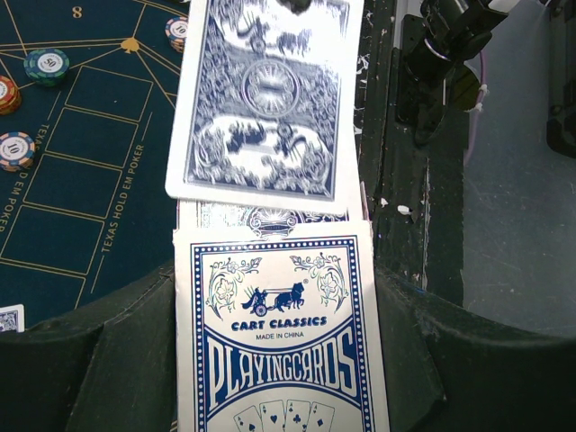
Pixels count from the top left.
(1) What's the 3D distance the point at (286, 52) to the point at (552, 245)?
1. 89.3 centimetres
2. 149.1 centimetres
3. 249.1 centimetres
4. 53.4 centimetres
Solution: 4
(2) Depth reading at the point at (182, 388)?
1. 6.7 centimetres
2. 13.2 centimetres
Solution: 1
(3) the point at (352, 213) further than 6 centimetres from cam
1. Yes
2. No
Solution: 1
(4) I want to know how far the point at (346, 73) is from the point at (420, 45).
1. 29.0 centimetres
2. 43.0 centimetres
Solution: 2
